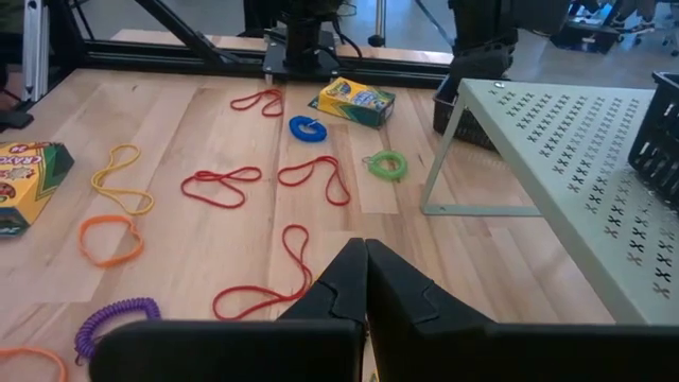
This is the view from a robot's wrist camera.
distance between the spot at pixel (247, 305) and the spot at pixel (554, 258) (meters) ... 0.308
range to the spot at pixel (247, 305) (meters) ... 0.283
the spot at pixel (554, 258) depth (meters) ... 0.353
shallower of the spot at pixel (633, 349) and the spot at pixel (161, 47) ... spot at pixel (633, 349)
estimated depth of the spot at pixel (56, 258) (meters) ... 0.296
the spot at pixel (379, 103) z-depth (meters) ... 0.505
depth to the spot at pixel (501, 93) (meters) ... 0.269
